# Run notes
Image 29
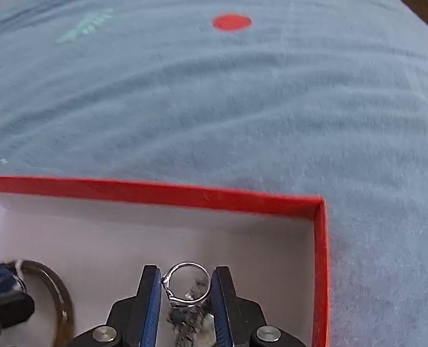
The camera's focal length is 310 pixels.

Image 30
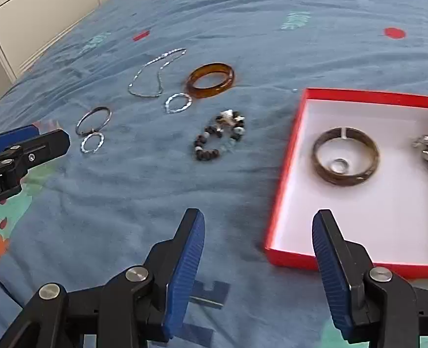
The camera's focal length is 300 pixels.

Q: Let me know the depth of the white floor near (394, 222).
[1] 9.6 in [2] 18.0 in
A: [1] 9.6 in
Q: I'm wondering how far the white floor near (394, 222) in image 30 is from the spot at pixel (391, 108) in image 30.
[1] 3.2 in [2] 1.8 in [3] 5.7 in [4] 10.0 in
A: [3] 5.7 in
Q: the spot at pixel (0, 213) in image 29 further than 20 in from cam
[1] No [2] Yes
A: [1] No
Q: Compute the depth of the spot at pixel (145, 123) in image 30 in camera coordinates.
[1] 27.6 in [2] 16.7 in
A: [2] 16.7 in
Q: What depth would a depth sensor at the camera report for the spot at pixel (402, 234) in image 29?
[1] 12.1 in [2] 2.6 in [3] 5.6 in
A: [3] 5.6 in
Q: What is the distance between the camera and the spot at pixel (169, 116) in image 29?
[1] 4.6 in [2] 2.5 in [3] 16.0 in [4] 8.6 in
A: [4] 8.6 in
